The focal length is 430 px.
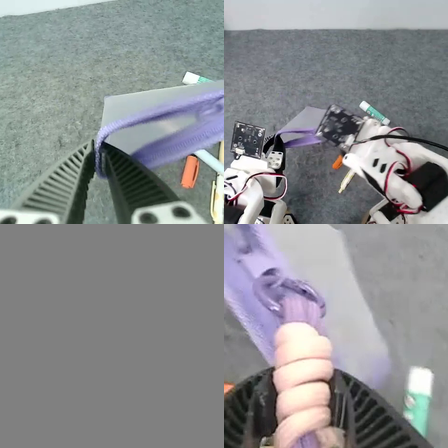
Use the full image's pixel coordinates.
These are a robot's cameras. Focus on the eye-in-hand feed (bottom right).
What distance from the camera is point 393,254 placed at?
386 millimetres

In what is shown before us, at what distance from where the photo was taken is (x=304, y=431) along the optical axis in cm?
12.1

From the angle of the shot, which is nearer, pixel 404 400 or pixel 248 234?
pixel 248 234

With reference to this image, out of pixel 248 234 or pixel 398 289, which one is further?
pixel 398 289

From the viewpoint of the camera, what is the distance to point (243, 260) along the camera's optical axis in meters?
0.16

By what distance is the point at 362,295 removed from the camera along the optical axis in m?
0.36

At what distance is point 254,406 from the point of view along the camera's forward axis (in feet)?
0.37

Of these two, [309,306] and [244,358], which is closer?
[309,306]

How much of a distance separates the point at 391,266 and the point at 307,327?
10.13 inches

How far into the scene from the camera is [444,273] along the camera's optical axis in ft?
1.33

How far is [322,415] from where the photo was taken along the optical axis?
4.87 inches

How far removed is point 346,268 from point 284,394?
0.25 metres

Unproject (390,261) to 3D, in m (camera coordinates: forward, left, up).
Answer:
(0.383, -0.049, 0.067)

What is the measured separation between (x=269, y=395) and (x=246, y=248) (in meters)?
0.07

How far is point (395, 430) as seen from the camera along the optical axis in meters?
0.11

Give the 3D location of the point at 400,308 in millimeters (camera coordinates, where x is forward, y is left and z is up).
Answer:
(377, -57, 24)

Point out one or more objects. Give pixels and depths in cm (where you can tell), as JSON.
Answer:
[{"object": "green band", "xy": [416, 398]}, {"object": "metal zipper slider", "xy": [268, 281], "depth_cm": 15.6}, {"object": "pink braided pull cord", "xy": [302, 371]}]

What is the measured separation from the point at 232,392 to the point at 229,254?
67 mm
